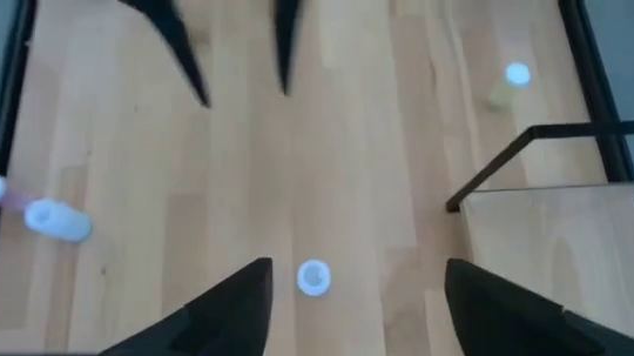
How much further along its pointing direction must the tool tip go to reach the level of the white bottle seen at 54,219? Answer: 24.9 centimetres
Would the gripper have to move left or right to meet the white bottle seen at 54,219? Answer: left
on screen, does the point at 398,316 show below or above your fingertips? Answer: below
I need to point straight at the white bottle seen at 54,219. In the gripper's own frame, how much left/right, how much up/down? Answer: left: 27.1 centimetres, then down: 8.3 centimetres
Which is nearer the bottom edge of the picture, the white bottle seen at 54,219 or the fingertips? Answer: the fingertips
